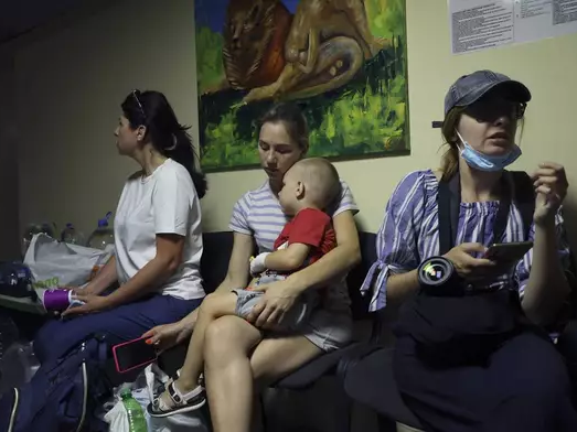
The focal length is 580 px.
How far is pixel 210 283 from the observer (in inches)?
88.5

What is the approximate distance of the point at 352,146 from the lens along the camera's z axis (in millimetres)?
2077

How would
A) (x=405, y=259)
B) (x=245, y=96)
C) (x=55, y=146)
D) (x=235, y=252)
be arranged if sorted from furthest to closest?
(x=55, y=146) → (x=245, y=96) → (x=235, y=252) → (x=405, y=259)

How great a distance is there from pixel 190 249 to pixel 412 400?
1.12 metres

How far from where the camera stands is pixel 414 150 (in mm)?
1950

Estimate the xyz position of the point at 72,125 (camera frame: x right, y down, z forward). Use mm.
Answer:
(-1268, -534, 3356)

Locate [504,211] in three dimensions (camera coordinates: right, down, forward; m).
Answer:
(0.56, -0.01, 1.53)

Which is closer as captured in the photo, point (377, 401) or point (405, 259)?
point (377, 401)

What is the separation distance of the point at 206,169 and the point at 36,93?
69.4 inches

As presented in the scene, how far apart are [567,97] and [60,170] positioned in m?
2.83

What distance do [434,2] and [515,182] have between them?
69 centimetres

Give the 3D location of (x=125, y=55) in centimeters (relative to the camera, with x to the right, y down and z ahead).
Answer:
(-85, -84, 299)

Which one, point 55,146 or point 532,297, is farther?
point 55,146

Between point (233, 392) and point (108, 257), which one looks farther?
point (108, 257)

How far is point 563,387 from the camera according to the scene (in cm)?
111

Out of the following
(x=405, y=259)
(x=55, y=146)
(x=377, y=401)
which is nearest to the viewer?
(x=377, y=401)

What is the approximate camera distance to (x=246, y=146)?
94.6 inches

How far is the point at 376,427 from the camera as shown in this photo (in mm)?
1479

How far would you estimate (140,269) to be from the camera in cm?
206

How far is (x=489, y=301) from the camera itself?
1254mm

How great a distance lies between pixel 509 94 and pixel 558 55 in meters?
0.34

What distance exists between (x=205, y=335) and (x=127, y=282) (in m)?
0.57

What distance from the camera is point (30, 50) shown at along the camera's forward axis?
3687mm
